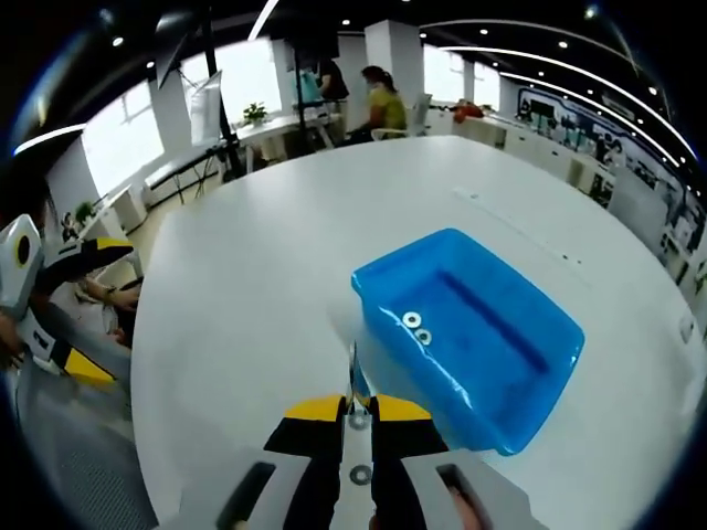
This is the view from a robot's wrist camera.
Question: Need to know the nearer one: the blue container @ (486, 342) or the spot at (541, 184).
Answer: I'd say the blue container @ (486, 342).

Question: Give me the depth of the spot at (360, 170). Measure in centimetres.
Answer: Approximately 49 cm.

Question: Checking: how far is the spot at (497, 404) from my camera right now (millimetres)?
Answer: 141 mm or so.

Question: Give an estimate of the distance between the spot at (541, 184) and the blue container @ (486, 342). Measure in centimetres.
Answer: That's roughly 59 cm.

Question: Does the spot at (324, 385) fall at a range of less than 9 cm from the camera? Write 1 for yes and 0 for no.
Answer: 0

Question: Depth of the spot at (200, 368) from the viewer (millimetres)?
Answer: Close to 179 mm.

